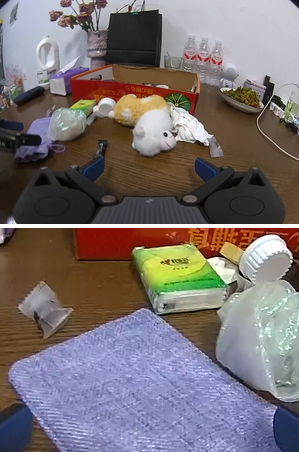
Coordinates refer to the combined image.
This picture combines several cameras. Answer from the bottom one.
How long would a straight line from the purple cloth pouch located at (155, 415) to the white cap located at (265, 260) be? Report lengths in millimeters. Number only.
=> 152
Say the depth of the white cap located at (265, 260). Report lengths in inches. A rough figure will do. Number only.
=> 11
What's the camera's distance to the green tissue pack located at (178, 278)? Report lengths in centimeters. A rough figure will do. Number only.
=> 25
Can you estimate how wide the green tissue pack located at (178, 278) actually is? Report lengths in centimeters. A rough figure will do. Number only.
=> 5
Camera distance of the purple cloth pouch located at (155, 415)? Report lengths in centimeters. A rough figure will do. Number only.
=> 17
